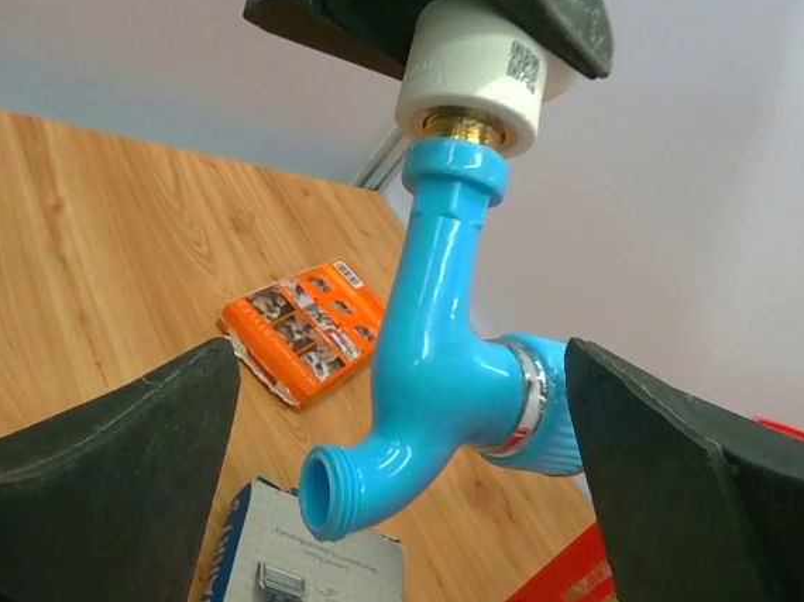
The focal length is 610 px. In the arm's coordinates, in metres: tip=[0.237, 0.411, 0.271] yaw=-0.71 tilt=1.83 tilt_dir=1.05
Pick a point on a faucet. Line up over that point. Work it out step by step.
Faucet: at (435, 384)
Where the gripper would land: (383, 356)
Offset right in the image ≈ 0.006 m
Offset up in the image ≈ -0.017 m
Image right, in the arm's axes = (cos(yaw), sin(yaw)) = (cos(-0.71), sin(-0.71)) = (0.758, -0.652)
Image up, in the arm's axes = (-sin(yaw), cos(yaw)) = (0.652, 0.758)
Move = offset right × image right + offset up × image up = 0.006 × (0.758, -0.652) + (-0.017) × (0.652, 0.758) = (-0.007, -0.017) m
New position = tip + move = (0.237, 0.411) + (-0.007, -0.017) = (0.230, 0.394) m
Length of the move = √((-0.007)² + (-0.017)²) = 0.018 m
Already lined up (within 0.02 m)? 0.018 < 0.02, so yes
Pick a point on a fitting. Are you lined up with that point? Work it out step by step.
Fitting: at (476, 75)
Where the gripper would land: (383, 356)
Offset right in the image ≈ -0.018 m (measured parallel to the ground, though from here the point appears right of the landing spot)
Offset up in the image ≈ 0.028 m
Image right, in the arm's axes = (cos(yaw), sin(yaw)) = (cos(-0.71), sin(-0.71)) = (0.758, -0.652)
Image up, in the arm's axes = (-sin(yaw), cos(yaw)) = (0.652, 0.758)
Move = offset right × image right + offset up × image up = -0.018 × (0.758, -0.652) + 0.028 × (0.652, 0.758) = (0.005, 0.033) m
New position = tip + move = (0.237, 0.411) + (0.005, 0.033) = (0.242, 0.444) m
Length of the move = √(0.005² + 0.033²) = 0.033 m
Lined up (within 0.02 m)? 0.033 ≥ 0.02, so no
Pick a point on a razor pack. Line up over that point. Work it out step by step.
Razor pack: at (309, 568)
Where the gripper would land: (383, 356)
Offset right in the image ≈ 0.093 m (measured parallel to the ground, though from here the point appears left of the landing spot)
Offset up in the image ≈ 0.092 m (measured parallel to the ground, though from here the point appears below the landing spot)
Image right, in the arm's axes = (cos(yaw), sin(yaw)) = (cos(-0.71), sin(-0.71)) = (0.758, -0.652)
Image up, in the arm's axes = (-sin(yaw), cos(yaw)) = (0.652, 0.758)
Move = offset right × image right + offset up × image up = 0.093 × (0.758, -0.652) + 0.092 × (0.652, 0.758) = (0.130, 0.009) m
New position = tip + move = (0.237, 0.411) + (0.130, 0.009) = (0.367, 0.420) m
Length of the move = √(0.130² + 0.009²) = 0.130 m
Already lined up (within 0.02 m)? 0.130 ≥ 0.02, so no
